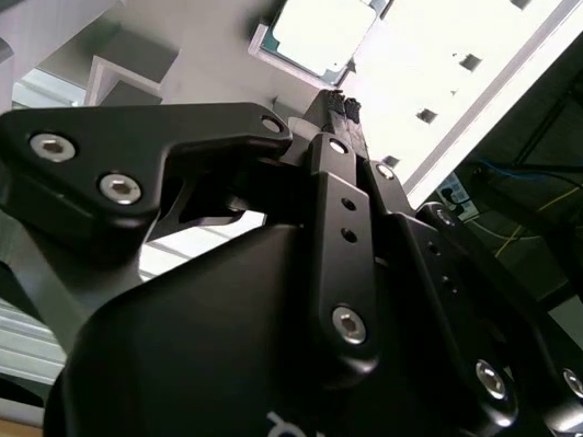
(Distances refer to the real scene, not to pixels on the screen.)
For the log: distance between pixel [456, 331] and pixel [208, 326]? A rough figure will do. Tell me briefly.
Roughly 5 centimeters in a straight line.
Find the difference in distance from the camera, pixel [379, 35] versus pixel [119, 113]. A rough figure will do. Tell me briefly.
The gap is 14 centimeters.
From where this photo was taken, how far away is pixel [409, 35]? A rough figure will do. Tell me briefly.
It's 23 centimeters away.
